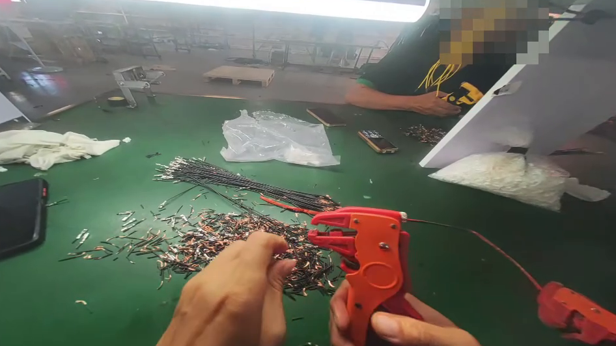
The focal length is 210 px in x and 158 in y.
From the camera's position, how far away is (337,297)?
0.17 meters

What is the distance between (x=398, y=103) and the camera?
0.74 m

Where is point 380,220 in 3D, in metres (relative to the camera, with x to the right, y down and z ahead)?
(0.053, 0.048, 0.166)

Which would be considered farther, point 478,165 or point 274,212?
point 478,165

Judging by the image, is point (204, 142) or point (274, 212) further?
point (204, 142)

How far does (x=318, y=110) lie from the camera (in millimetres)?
780

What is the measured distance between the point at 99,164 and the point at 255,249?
1.462ft

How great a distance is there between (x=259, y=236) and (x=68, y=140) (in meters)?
0.50

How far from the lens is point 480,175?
43.2 cm

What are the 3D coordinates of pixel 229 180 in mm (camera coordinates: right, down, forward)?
(-146, 19, 363)

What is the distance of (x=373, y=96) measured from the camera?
787 millimetres

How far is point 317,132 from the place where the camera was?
0.57 meters

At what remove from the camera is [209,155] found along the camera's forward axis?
0.43m

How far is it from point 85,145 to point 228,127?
0.29 meters

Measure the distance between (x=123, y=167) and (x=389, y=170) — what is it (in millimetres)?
547

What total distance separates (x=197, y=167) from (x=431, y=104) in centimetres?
71.1

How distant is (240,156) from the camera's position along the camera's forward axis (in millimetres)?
414

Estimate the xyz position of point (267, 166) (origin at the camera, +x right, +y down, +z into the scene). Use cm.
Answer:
(-8.8, -1.9, 43.0)

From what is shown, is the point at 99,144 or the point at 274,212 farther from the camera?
the point at 99,144

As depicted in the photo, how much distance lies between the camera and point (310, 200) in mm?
357

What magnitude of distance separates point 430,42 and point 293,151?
24.09 inches
